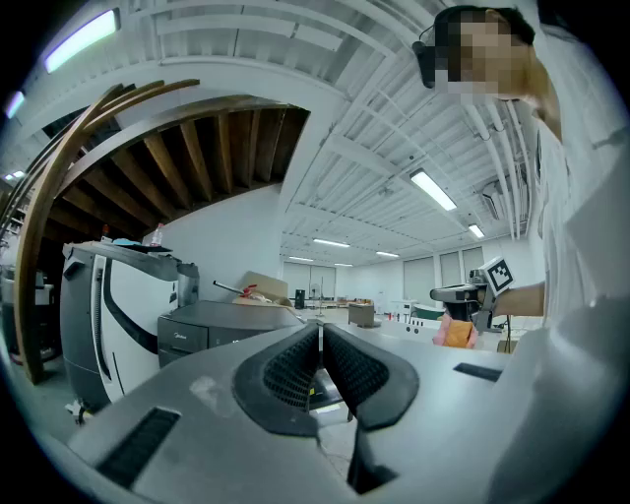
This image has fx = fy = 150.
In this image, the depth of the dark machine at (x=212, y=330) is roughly 0.4 metres.
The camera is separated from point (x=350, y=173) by 1.9 metres.
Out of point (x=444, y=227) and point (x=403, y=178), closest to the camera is point (x=403, y=178).
